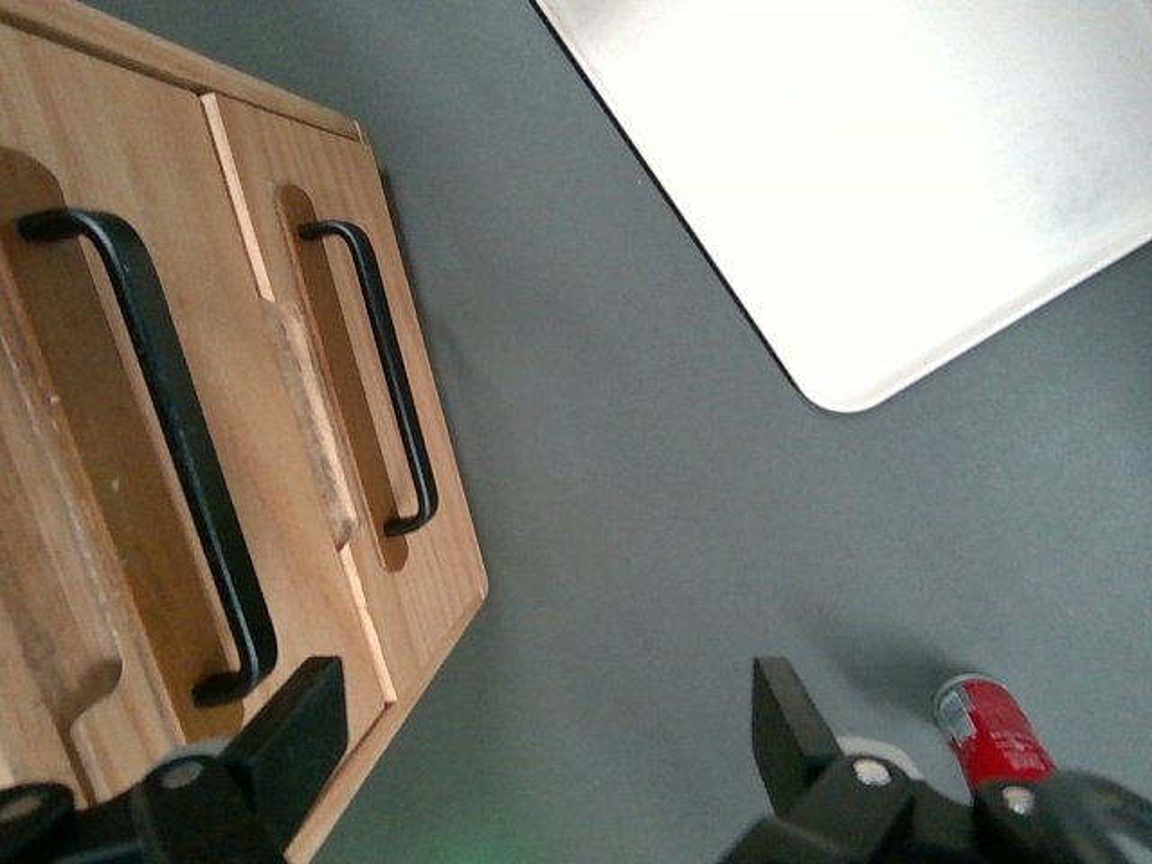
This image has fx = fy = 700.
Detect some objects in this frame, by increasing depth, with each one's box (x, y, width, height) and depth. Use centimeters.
1. wooden cabinet: [0, 2, 486, 855]; 32.4 cm
2. white rectangular board: [538, 0, 614, 412]; 41.1 cm
3. red can: [934, 673, 121, 117]; 42.1 cm

